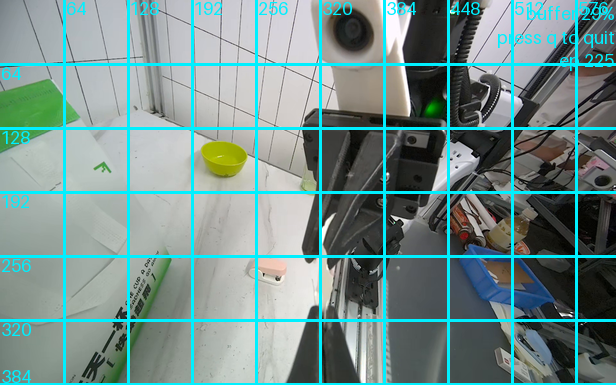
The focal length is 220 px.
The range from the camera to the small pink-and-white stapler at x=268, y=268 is 0.394 metres.
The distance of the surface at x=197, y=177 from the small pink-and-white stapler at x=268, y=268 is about 0.311 metres.
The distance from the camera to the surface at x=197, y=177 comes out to 0.546 metres.
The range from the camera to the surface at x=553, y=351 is 0.487 metres.
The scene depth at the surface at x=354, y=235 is 0.133 metres.
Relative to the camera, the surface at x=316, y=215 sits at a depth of 0.124 metres.
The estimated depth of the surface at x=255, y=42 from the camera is 0.596 metres.
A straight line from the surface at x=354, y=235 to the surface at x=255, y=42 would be 0.651 metres long.
